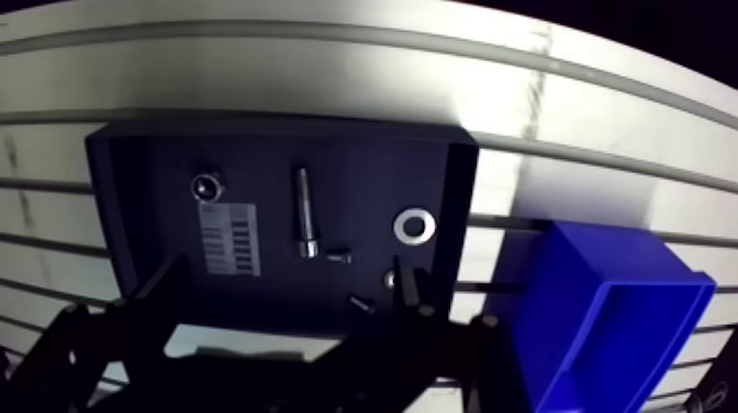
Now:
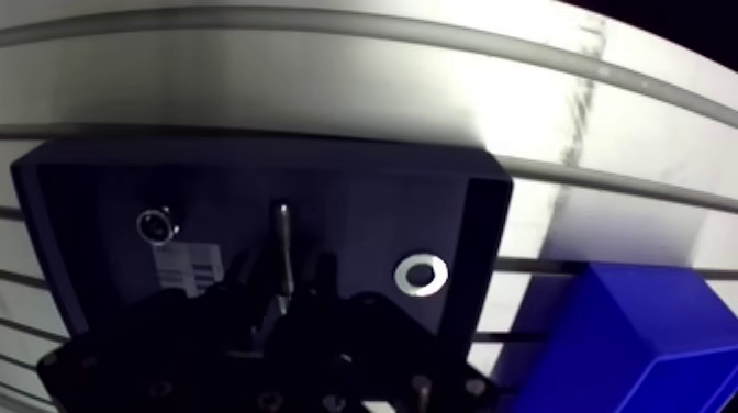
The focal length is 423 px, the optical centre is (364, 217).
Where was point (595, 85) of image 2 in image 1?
[545, 75]
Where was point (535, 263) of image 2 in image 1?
[508, 221]
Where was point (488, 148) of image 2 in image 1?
[463, 125]
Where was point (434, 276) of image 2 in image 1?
[425, 227]
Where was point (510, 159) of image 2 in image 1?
[481, 135]
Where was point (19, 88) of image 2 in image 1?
[86, 80]
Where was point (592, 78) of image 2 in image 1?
[543, 70]
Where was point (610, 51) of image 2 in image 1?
[555, 49]
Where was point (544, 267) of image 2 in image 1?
[516, 225]
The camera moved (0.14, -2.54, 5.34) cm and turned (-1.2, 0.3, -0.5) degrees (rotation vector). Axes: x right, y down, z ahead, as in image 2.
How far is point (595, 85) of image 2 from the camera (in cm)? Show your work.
Same point in image 1: (545, 75)
Lens distortion: too large to triangulate
Depth by eye ~ 15.3 cm
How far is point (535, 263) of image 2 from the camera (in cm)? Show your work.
Same point in image 1: (508, 221)
Lens distortion: too large to triangulate
Depth by eye ~ 20.4 cm
